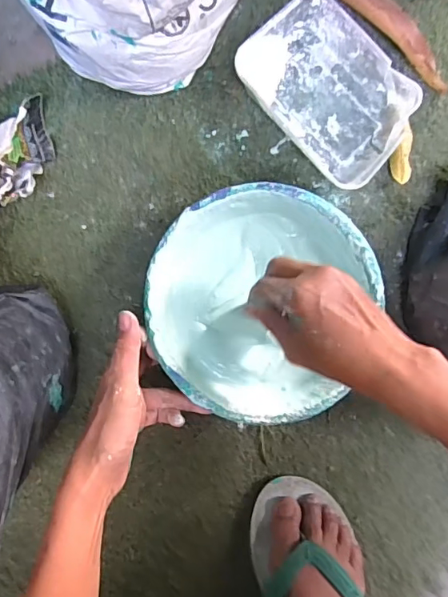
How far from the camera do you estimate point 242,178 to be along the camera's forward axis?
20.23 inches

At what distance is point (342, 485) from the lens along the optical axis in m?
0.51

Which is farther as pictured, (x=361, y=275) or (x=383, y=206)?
(x=383, y=206)

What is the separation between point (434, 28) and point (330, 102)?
138 millimetres

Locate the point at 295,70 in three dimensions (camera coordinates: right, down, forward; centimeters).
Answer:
(7.0, -22.5, 51.8)

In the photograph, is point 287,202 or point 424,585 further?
point 424,585

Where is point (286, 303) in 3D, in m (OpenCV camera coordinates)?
(0.043, 0.004, 0.356)

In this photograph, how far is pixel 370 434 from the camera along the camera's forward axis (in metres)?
0.52

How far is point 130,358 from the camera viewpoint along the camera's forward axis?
358 mm

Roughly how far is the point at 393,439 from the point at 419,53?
0.38 metres

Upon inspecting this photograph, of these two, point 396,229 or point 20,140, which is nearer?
point 20,140

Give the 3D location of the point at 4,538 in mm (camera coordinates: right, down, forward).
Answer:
(-207, 226, 470)

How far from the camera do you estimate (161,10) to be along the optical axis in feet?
1.26

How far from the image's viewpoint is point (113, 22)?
0.40 metres

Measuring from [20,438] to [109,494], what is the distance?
0.242 feet

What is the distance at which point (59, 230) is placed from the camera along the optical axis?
48.3cm

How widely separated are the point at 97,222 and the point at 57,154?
0.07 meters

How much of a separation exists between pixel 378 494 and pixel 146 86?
0.45 m

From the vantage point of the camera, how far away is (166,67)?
1.523 feet

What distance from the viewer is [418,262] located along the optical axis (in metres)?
0.50

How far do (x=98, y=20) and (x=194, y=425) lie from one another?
1.168ft
